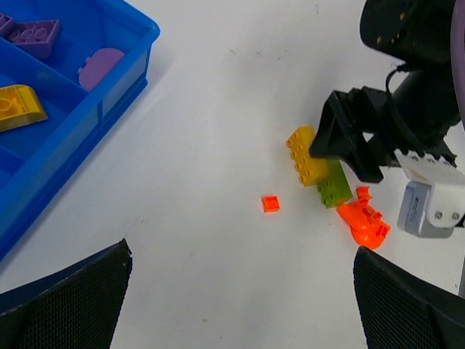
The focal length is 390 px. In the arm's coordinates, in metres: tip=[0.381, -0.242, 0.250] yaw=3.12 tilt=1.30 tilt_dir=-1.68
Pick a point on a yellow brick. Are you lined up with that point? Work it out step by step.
Yellow brick: pixel (4, 107)
Going straight down, the gripper lands at: (165, 322)
Gap right in the picture ~ -0.170 m
Gap up in the picture ~ 0.177 m
Picture right, in the arm's axes = (cos(yaw), sin(yaw)) = (cos(3.12), sin(3.12)) = (-1.000, 0.022)
Picture up, in the arm's axes = (-sin(yaw), cos(yaw)) = (-0.022, -1.000)
Move = gap right * picture right + gap up * picture up = -0.170 * (-1.000, 0.022) + 0.177 * (-0.022, -1.000) = (0.166, -0.181) m
Goal = tip + move = (0.381, -0.242) + (0.166, -0.181) = (0.547, -0.423) m
Length of the move = sqrt(0.166**2 + (-0.181)**2) = 0.246 m
Lined up (within 0.02 m)? 0.246 >= 0.02, so no
